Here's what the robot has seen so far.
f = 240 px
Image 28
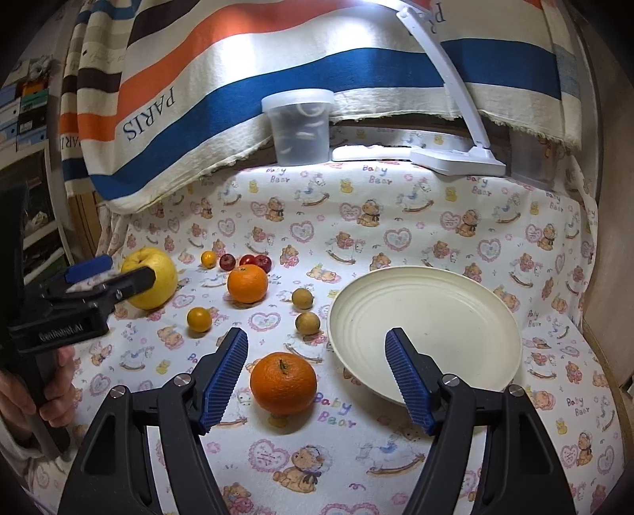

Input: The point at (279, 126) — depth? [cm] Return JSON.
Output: {"result_cm": 29.2}
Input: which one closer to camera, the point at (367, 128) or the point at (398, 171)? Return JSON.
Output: {"result": "point at (398, 171)"}
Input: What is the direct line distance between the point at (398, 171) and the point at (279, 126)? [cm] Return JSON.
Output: {"result_cm": 17.1}
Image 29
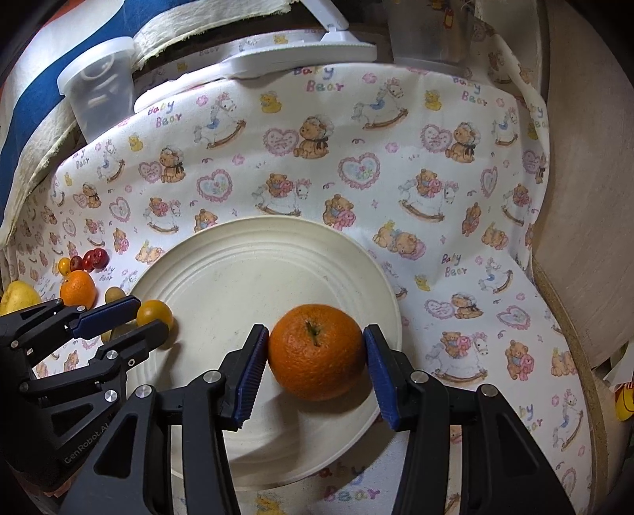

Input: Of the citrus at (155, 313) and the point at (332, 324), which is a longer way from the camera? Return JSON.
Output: {"result": "citrus at (155, 313)"}
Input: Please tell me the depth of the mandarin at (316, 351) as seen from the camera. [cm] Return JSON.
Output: {"result_cm": 9.6}
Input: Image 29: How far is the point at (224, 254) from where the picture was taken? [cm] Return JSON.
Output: {"result_cm": 20.0}
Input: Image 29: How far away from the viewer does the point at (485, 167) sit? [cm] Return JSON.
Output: {"result_cm": 16.9}
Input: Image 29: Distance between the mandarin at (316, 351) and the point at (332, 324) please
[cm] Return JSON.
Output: {"result_cm": 1.5}
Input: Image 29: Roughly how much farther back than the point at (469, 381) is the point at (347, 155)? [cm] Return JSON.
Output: {"result_cm": 6.4}
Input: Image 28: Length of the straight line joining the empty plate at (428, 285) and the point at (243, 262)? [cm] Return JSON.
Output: {"result_cm": 26.2}
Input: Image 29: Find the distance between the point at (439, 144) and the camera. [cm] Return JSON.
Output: {"result_cm": 16.9}
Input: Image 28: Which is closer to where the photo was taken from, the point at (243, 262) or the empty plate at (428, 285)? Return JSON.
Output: {"result": "empty plate at (428, 285)"}
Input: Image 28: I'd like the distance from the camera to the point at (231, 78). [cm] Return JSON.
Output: {"result_cm": 24.4}
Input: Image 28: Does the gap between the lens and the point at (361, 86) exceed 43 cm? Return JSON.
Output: {"result": false}
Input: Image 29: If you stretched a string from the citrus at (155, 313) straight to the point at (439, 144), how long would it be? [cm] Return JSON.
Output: {"result_cm": 25.7}
